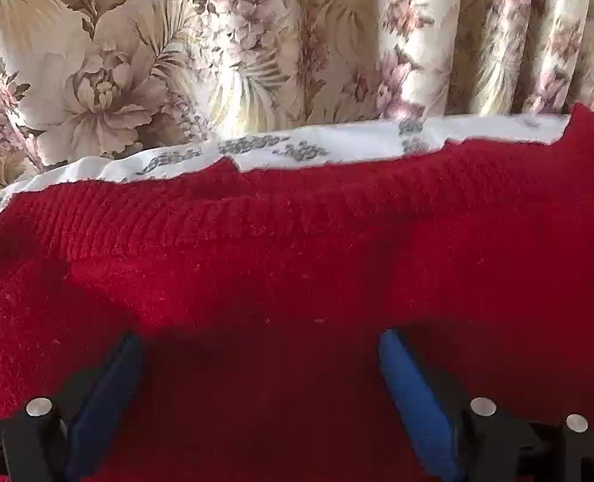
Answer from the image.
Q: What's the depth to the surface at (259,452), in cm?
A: Roughly 9.0 centimeters.
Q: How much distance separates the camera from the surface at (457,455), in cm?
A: Around 6.4 centimeters.
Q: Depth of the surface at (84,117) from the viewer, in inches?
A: It's 12.7 inches away.
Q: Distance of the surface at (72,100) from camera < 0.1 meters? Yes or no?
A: no
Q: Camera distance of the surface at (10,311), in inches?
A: Roughly 4.3 inches from the viewpoint.
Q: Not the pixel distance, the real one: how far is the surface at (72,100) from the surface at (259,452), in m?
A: Best guess: 0.364 meters.
